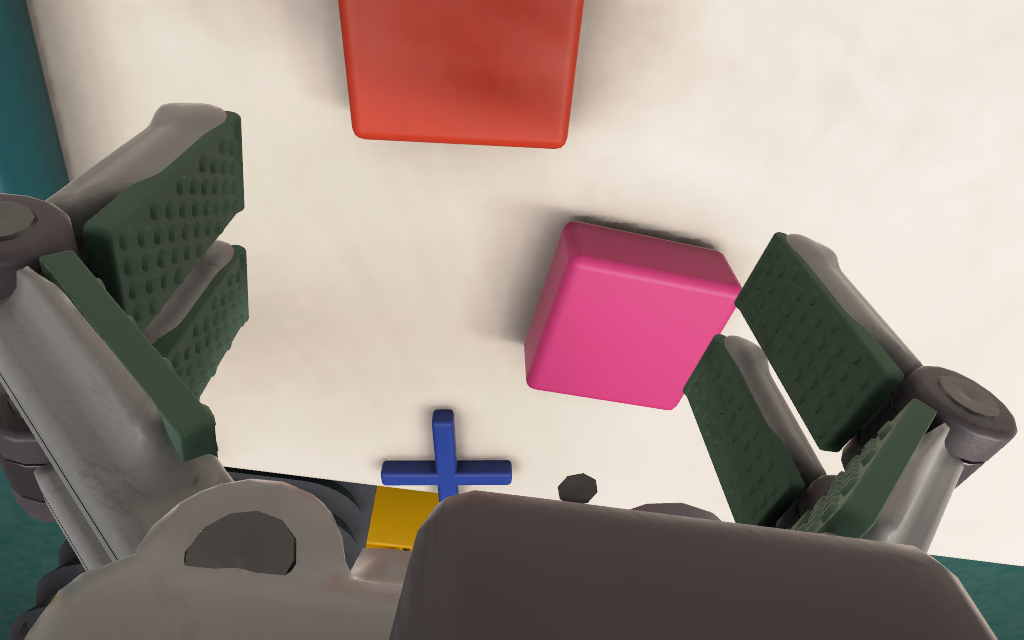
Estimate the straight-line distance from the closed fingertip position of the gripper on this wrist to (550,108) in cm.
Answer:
12.6

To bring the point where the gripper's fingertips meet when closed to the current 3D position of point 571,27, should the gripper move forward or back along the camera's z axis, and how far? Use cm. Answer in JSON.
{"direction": "forward", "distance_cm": 8.2}

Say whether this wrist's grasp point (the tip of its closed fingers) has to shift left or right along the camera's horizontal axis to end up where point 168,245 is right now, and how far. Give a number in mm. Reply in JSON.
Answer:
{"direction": "left", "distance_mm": 51}

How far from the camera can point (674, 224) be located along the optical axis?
304mm

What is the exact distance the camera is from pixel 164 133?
97mm

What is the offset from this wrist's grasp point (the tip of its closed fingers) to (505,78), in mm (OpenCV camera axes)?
(0, -83, 92)

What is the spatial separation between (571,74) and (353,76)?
8.4 centimetres

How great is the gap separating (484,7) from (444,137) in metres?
0.05

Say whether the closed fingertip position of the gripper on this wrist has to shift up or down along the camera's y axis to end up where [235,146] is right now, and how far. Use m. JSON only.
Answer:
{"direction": "up", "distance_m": 0.022}

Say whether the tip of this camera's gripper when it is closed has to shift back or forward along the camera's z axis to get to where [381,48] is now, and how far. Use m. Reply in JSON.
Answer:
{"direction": "forward", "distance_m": 0.085}

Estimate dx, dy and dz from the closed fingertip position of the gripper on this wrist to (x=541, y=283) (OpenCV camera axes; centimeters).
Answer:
(1.9, -1.0, 19.0)

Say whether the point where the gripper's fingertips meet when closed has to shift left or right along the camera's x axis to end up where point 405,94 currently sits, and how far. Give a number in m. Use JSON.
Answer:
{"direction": "left", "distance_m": 0.039}

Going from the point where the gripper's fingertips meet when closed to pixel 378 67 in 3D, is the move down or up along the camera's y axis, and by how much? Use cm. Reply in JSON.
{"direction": "up", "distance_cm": 8.6}

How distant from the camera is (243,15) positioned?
23.9 cm

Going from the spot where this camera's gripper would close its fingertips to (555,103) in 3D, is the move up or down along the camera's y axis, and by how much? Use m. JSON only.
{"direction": "up", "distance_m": 0.076}

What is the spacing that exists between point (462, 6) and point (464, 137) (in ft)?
0.16

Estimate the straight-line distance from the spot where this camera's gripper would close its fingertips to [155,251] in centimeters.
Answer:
7.0

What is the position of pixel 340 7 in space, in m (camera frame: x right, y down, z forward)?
(-0.062, -0.113, 0.213)

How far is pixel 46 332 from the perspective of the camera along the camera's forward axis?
2.54 inches

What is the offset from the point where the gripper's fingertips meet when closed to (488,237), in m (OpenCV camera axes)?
(-0.010, -0.033, 0.171)
